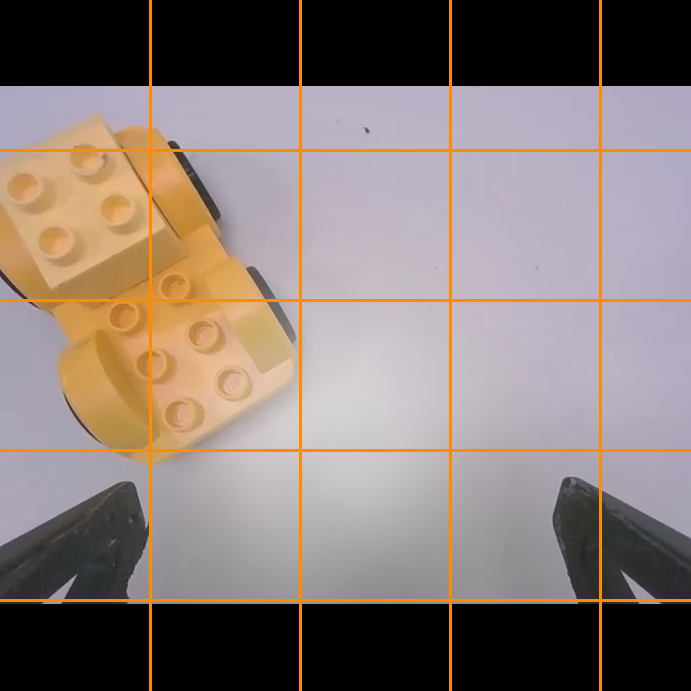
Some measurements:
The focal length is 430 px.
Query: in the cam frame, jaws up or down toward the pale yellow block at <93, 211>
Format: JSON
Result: {"estimate": "up"}
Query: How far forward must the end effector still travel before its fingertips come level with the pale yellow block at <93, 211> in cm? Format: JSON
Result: {"estimate_cm": 4.0}
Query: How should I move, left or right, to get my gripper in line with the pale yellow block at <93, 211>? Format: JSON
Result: {"estimate": "left"}
